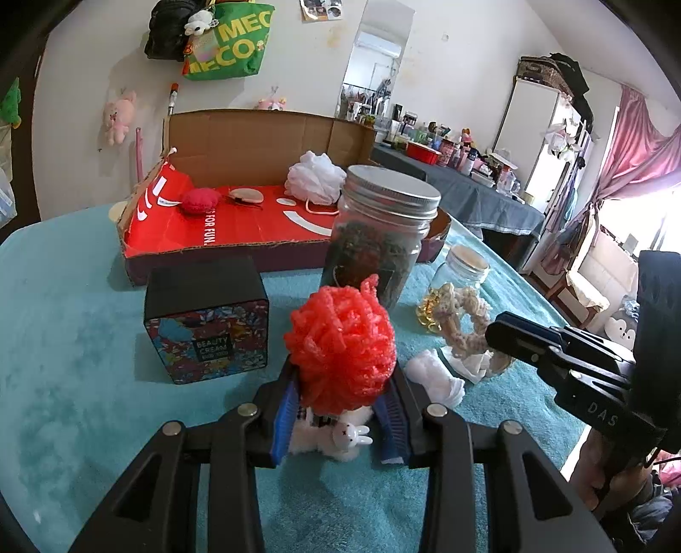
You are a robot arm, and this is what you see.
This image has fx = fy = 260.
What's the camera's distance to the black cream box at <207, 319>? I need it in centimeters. about 11.8 centimeters
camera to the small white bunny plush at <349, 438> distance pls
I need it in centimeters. about 12.6 centimeters
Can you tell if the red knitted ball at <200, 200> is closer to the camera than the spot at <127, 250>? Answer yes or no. no
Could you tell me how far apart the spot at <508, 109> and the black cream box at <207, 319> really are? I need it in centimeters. about 233.1 centimeters
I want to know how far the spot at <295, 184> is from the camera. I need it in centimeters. about 37.4 centimeters
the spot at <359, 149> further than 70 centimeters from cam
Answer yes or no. no
